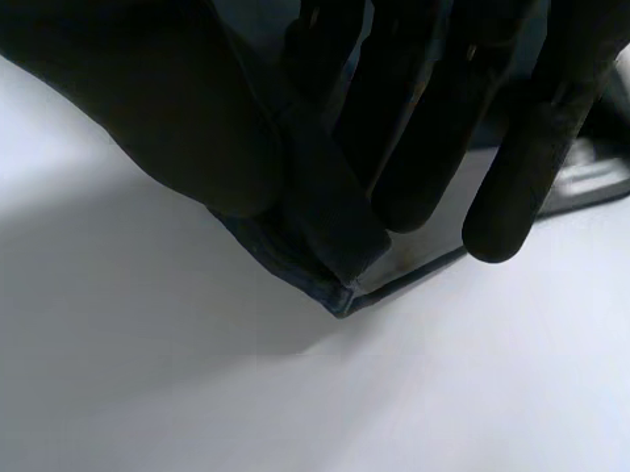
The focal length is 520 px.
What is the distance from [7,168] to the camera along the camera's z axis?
0.512ft

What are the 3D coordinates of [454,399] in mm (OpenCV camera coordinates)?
(55, 64, 200)

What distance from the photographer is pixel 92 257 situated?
156mm

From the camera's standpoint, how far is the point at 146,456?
0.14 m

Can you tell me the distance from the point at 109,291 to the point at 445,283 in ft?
0.45

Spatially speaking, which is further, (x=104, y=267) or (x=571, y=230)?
(x=571, y=230)

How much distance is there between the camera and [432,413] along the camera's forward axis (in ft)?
0.63

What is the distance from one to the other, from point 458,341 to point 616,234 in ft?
0.56

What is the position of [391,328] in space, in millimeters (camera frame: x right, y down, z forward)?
(30, 36, 199)

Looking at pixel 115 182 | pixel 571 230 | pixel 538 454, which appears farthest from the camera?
pixel 571 230

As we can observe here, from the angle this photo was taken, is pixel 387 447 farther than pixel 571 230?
No

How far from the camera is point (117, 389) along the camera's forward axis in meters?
0.14

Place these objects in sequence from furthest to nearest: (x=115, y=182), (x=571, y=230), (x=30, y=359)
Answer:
1. (x=571, y=230)
2. (x=115, y=182)
3. (x=30, y=359)

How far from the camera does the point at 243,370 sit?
16.4 centimetres

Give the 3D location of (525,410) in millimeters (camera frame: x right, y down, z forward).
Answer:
(90, 75, 216)

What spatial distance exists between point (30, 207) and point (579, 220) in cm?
27.9

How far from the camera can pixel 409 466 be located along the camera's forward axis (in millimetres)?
178

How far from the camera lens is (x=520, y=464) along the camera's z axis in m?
0.20

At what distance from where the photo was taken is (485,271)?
239 millimetres

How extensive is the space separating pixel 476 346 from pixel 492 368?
12 mm

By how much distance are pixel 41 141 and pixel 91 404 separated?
8.2 centimetres

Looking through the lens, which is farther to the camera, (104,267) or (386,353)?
(386,353)

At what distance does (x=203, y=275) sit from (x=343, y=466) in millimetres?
77
